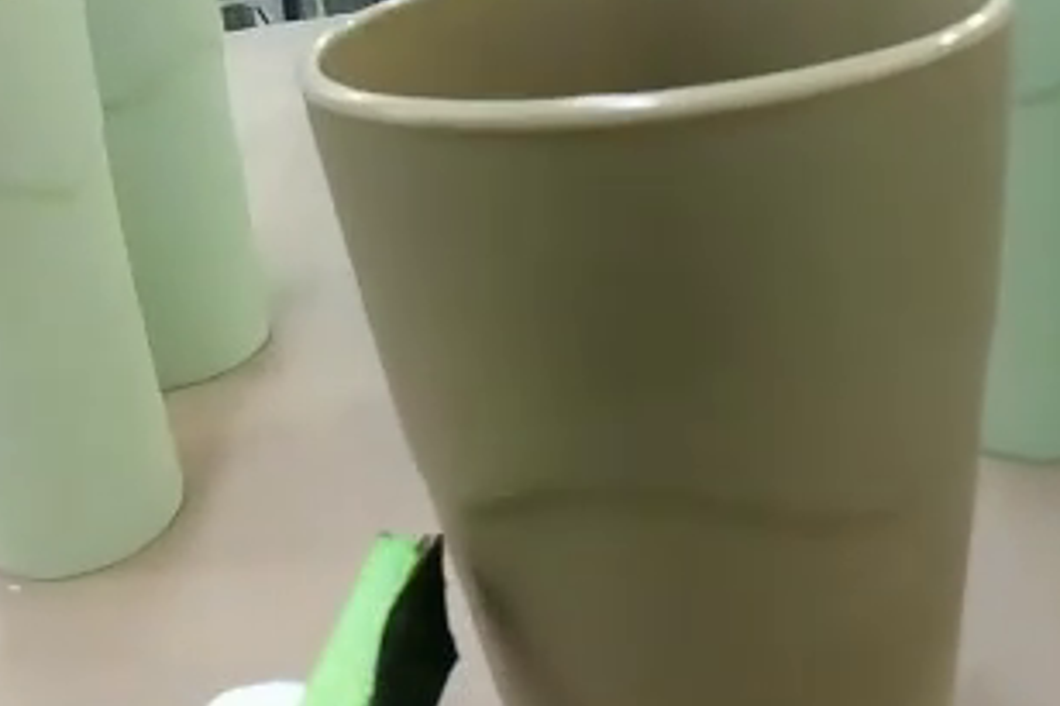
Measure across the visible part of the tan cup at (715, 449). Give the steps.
Physical size: about 6.4 cm
Opposite edges: (414, 449), (975, 449)
Size in the image = 975 - 414 = 561 px
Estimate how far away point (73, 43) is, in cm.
28.2
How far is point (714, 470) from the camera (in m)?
0.122
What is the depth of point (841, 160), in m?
0.111
